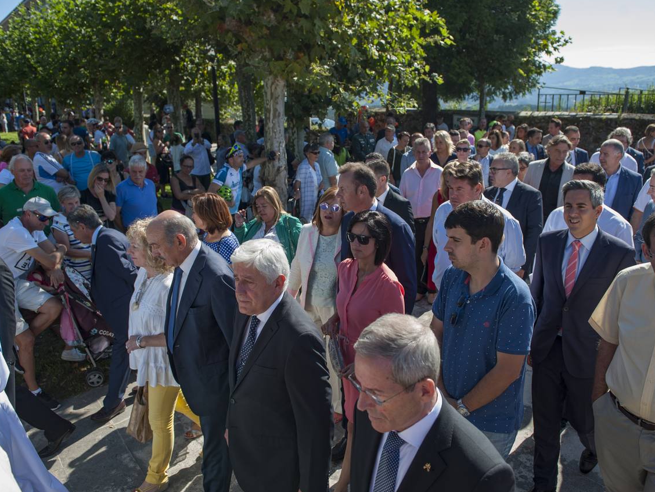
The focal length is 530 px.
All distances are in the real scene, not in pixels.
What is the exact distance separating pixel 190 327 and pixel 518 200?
3.38 metres

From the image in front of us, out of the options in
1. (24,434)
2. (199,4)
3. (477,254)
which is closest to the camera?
(477,254)

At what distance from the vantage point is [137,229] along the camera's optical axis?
392 cm

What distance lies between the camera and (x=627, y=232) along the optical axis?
3959 millimetres

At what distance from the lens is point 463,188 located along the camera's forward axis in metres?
4.23

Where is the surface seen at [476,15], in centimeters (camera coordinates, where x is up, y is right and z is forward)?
(789, 512, 1807)

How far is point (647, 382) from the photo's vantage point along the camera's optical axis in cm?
255

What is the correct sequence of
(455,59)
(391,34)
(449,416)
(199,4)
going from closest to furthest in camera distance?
1. (449,416)
2. (199,4)
3. (391,34)
4. (455,59)

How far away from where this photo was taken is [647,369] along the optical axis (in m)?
2.57

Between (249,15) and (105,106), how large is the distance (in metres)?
32.2

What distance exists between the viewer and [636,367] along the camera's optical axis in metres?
2.62

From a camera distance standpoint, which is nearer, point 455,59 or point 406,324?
point 406,324

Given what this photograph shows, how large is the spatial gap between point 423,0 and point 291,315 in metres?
10.1

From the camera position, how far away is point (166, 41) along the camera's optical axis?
15.8m

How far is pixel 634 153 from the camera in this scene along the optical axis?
26.8 ft

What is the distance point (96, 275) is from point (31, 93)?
29.4m

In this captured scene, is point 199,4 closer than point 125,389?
No

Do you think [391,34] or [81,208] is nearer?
[81,208]

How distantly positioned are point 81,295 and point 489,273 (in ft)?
14.8

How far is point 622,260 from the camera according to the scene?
3354mm

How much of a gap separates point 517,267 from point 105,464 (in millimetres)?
3638

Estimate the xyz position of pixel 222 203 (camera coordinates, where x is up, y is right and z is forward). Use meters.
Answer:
(0.38, -0.94, 4.85)

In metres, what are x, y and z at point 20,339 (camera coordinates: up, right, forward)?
(-0.89, -2.91, 5.19)
